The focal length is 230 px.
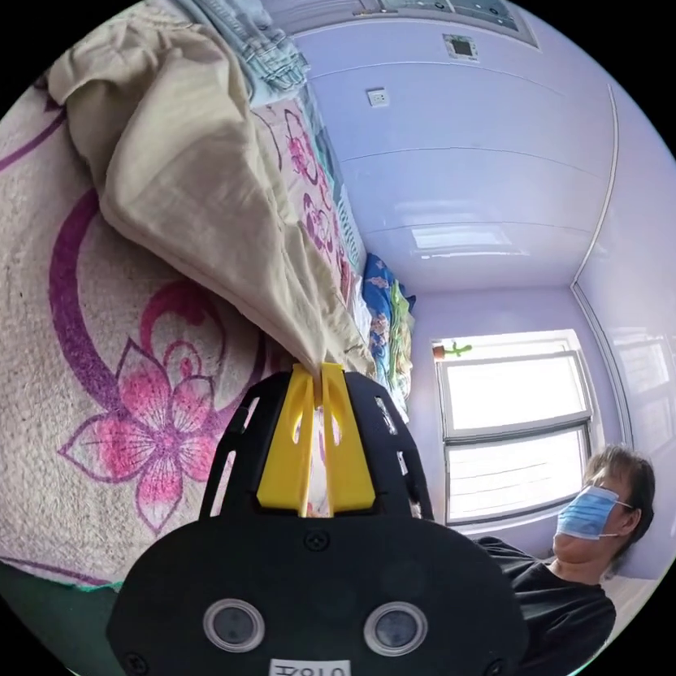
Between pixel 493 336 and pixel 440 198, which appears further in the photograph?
pixel 493 336

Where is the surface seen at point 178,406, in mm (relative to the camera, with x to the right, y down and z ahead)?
(-146, 60, 170)

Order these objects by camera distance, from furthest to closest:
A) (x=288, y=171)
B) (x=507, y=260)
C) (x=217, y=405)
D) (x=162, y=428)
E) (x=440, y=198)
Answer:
(x=507, y=260) > (x=440, y=198) > (x=288, y=171) > (x=217, y=405) > (x=162, y=428)

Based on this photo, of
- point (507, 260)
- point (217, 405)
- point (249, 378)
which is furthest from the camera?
point (507, 260)

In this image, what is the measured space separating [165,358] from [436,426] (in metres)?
2.053

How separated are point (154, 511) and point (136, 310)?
0.171 metres

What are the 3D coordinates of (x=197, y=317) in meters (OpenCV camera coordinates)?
(-0.145, -0.025, 0.209)

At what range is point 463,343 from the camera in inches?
85.14

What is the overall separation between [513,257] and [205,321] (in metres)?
2.712

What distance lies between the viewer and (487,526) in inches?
52.29

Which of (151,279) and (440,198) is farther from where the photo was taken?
(440,198)

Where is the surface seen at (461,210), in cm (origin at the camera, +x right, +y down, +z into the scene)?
(104.7, -109.4, 162.5)

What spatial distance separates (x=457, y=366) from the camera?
2069 millimetres

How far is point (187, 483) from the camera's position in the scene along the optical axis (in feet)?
0.512

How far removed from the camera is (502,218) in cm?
159.8

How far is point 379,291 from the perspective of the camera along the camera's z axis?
171.6 cm

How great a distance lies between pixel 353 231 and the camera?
160.3cm

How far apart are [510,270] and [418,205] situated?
51.86 inches

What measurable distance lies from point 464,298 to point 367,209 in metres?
1.443

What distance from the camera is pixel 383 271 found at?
1.879 meters

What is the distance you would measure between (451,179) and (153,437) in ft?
6.937

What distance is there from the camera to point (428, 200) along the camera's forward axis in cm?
160.8

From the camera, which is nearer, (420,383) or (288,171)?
(288,171)
